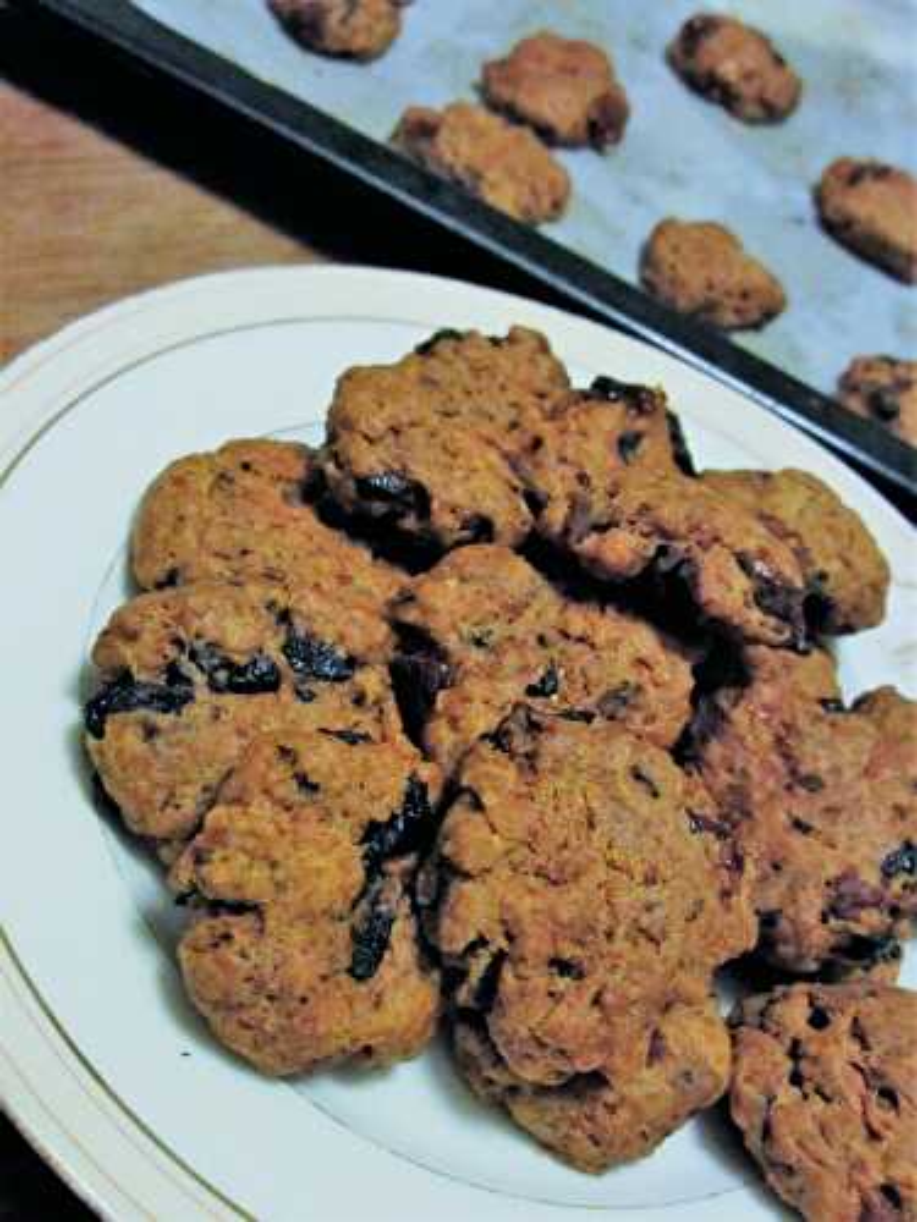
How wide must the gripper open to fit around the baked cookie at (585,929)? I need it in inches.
About 1.9 inches.
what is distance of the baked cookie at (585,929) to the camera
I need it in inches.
About 16.1 inches.
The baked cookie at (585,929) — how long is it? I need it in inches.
About 2.8 inches.
